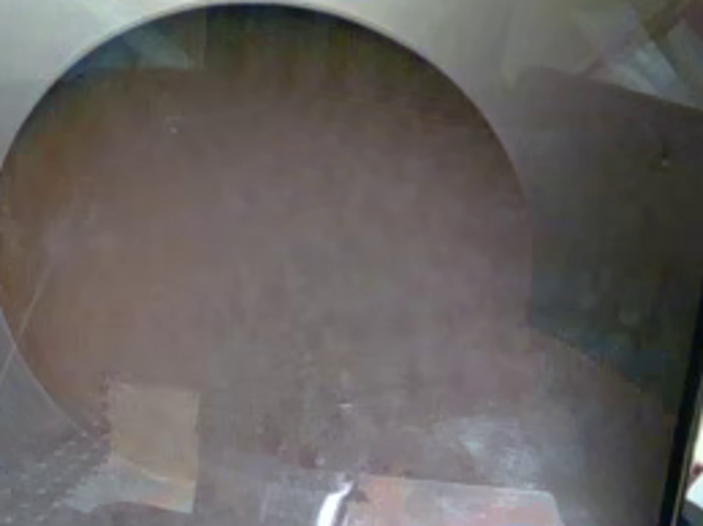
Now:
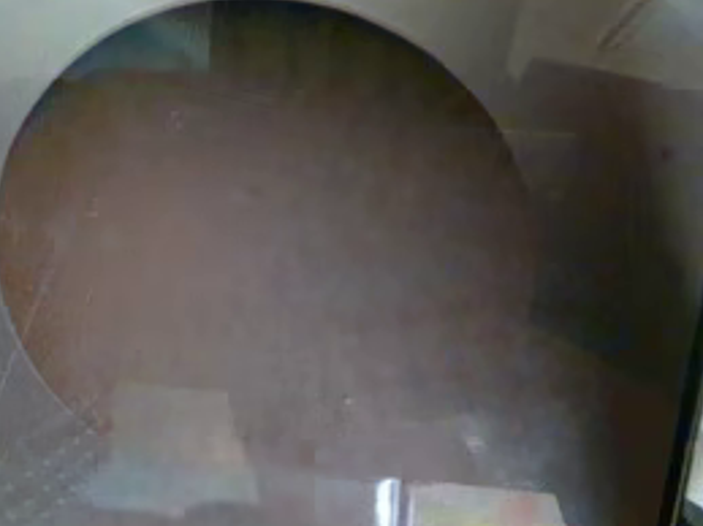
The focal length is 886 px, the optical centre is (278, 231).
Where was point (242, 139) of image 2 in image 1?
moved
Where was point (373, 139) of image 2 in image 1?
moved
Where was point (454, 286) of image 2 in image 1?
moved
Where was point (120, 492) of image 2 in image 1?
moved
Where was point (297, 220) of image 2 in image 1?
moved
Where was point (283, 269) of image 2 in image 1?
moved
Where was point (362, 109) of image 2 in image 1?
moved
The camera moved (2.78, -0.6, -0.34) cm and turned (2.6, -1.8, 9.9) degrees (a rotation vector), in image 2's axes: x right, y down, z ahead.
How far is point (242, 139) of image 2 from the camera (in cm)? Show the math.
Same point in image 1: it moved, so can't triangulate
Depth ≈ 7.7 cm
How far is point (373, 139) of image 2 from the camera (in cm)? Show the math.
Same point in image 1: it moved, so can't triangulate
Depth ≈ 7.6 cm
